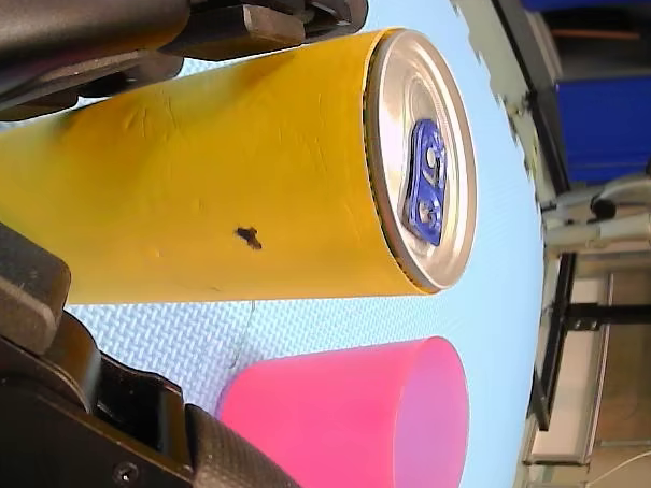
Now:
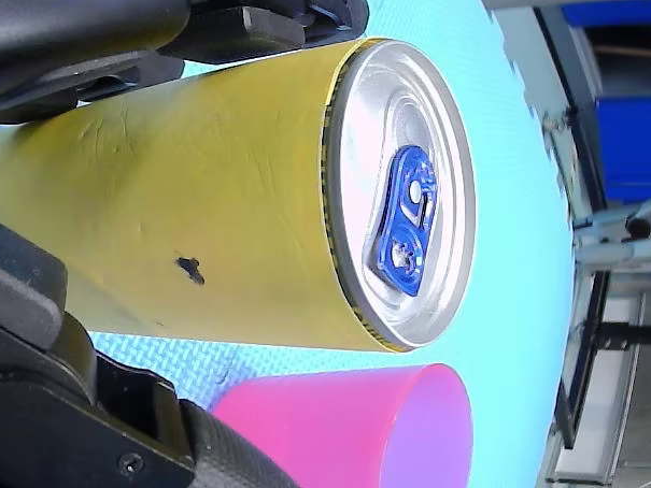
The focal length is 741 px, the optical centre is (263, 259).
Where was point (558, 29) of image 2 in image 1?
[516, 16]
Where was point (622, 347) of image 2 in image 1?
[592, 328]
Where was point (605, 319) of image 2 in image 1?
[573, 300]
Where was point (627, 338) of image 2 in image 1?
[597, 318]
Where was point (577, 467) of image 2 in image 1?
[553, 448]
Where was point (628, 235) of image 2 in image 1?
[594, 216]
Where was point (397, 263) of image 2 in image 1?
[422, 219]
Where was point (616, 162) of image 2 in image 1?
[577, 145]
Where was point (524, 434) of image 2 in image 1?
[504, 411]
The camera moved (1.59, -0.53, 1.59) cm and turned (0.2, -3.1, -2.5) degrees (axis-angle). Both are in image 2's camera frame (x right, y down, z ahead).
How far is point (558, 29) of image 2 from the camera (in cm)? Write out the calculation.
In image 1: (516, 16)
Lens distortion: too large to triangulate
Depth by eye ≈ 246.7 cm
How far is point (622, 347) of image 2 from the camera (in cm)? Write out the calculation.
In image 1: (592, 328)
Lens distortion: too large to triangulate
Depth by eye ≈ 257.0 cm
